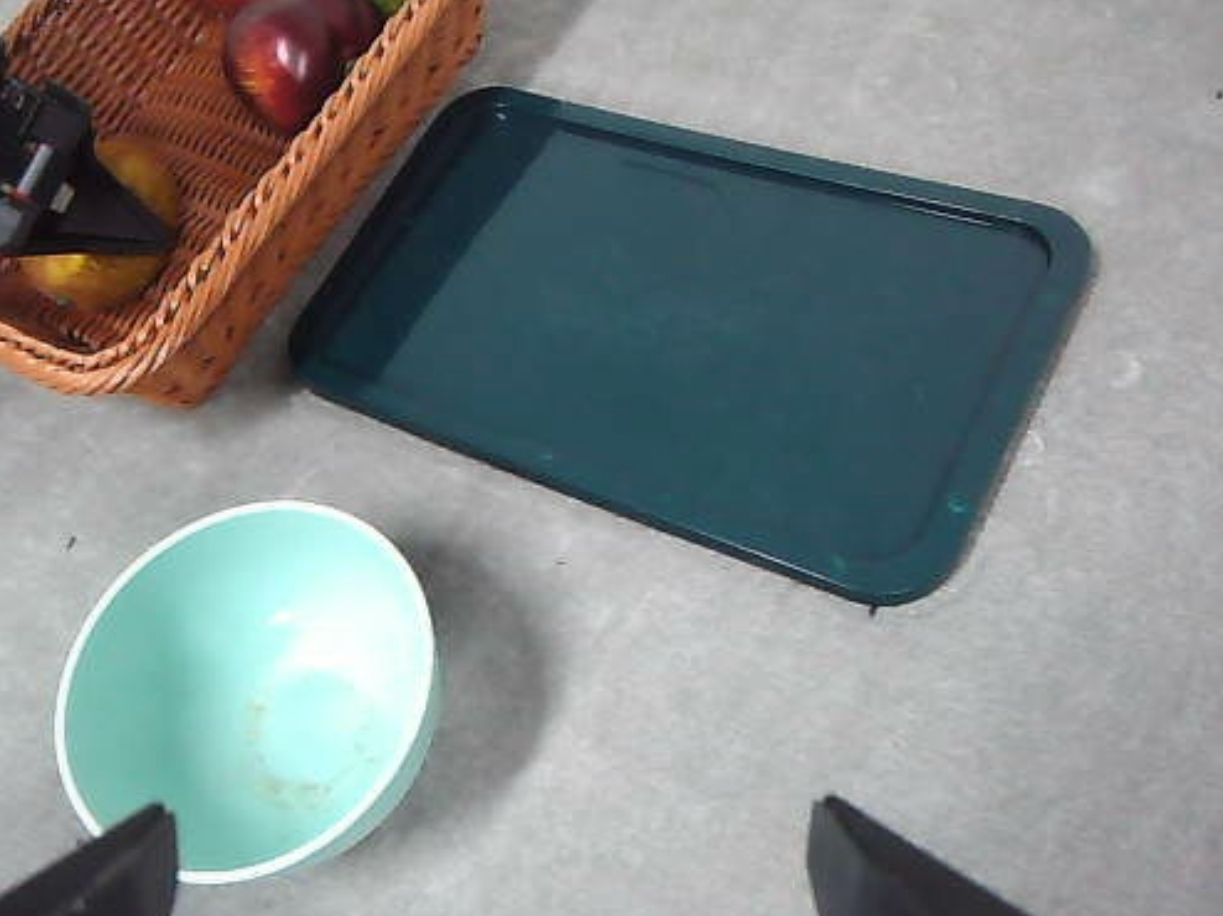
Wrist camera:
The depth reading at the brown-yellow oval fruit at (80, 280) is 460 millimetres.
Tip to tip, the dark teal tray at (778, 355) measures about 266 millimetres.
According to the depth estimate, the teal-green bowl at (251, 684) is 392 millimetres from the camera.
